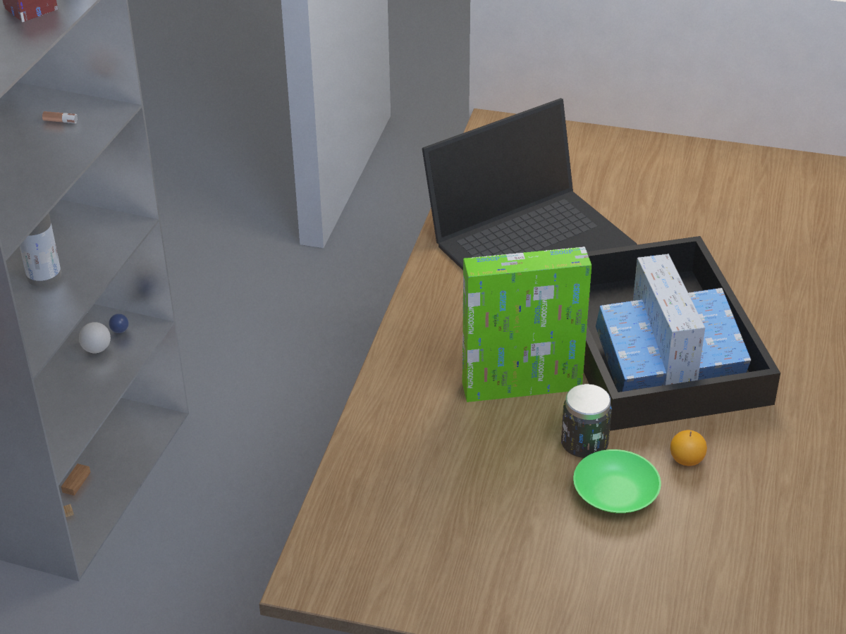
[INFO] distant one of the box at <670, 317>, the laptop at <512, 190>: the laptop
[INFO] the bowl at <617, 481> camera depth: 8.3 ft
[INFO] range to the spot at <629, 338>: 8.8 ft
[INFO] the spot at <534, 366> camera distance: 8.7 ft
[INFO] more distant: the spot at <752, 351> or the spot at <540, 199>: the spot at <540, 199>
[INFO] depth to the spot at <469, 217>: 9.9 ft
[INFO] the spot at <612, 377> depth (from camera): 8.9 ft
